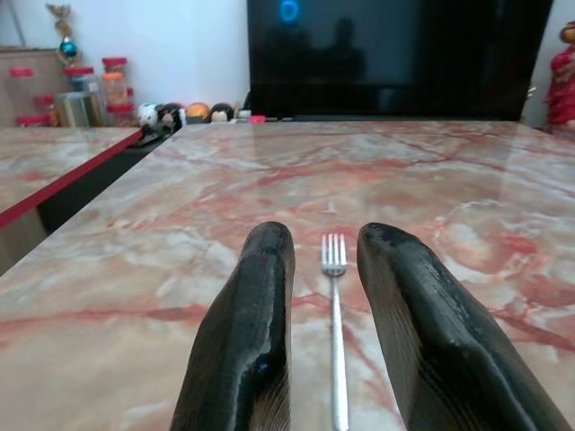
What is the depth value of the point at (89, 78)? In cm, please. 136.9
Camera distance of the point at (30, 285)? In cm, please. 32.3
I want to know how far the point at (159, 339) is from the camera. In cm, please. 26.0
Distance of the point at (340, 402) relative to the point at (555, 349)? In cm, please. 15.8
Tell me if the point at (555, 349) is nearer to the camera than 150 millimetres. nope
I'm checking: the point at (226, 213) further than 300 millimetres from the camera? yep
